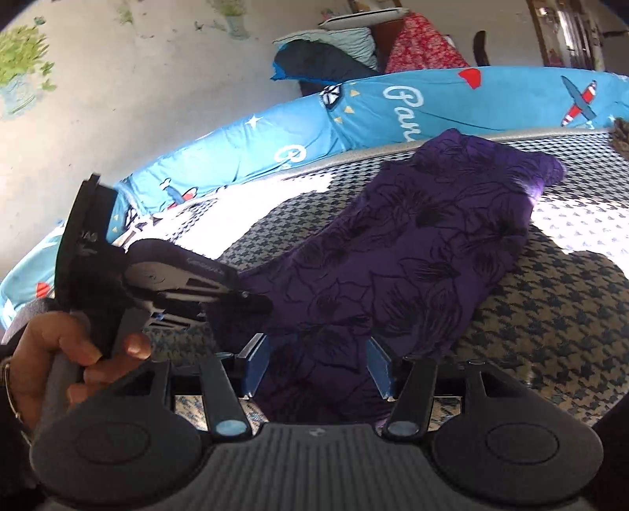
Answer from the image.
measured depth of the spot at x=166, y=46 = 89.0 centimetres
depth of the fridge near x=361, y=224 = no fridge visible
the houndstooth cover near x=550, y=315 / the spot at x=196, y=187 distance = 82.3 centimetres
